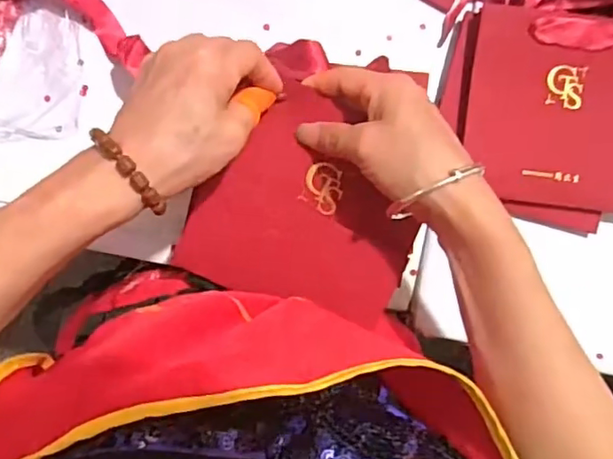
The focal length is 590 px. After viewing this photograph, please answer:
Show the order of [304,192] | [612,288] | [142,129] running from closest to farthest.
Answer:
[142,129] → [304,192] → [612,288]

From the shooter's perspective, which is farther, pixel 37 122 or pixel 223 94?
pixel 37 122

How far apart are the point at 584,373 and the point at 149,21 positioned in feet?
1.24

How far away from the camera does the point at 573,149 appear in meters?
0.43

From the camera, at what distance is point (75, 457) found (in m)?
0.17

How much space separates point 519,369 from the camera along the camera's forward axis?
0.31m

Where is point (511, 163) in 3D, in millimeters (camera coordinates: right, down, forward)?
(152, -50, 435)

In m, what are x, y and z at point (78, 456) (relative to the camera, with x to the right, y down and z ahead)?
(-0.065, 0.065, 0.171)

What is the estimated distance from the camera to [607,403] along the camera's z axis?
314mm

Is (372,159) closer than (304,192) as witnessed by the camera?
Yes

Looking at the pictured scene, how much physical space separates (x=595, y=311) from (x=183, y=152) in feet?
1.54

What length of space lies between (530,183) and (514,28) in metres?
0.11

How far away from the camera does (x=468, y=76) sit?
43.2 cm

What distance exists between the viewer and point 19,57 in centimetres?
43.0

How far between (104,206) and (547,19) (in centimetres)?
33.2

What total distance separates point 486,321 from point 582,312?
0.33m

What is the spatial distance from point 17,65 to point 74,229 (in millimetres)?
221

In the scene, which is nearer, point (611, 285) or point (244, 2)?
point (244, 2)

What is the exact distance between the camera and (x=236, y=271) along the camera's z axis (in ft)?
1.20

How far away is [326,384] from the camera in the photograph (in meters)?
0.20

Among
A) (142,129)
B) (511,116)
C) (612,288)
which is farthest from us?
(612,288)

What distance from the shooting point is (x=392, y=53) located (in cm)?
45.2

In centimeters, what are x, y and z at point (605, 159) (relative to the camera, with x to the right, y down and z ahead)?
(22.2, -5.2, 43.5)
